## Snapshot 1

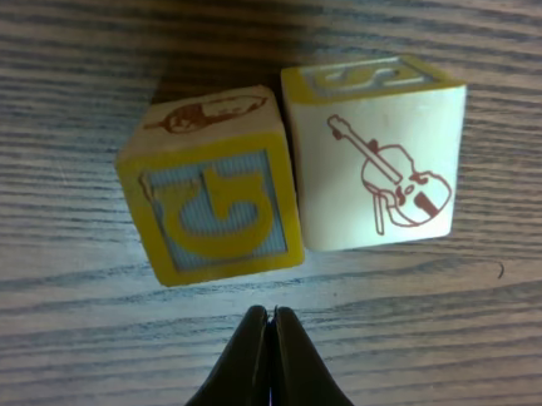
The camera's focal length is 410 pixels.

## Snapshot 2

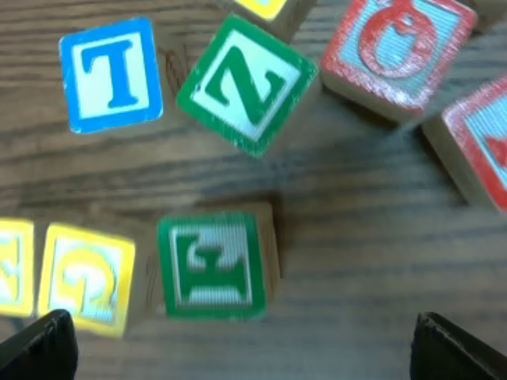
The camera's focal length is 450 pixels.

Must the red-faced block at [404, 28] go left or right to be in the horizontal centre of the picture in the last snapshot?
left
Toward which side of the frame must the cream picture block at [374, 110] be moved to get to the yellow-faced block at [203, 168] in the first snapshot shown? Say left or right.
left
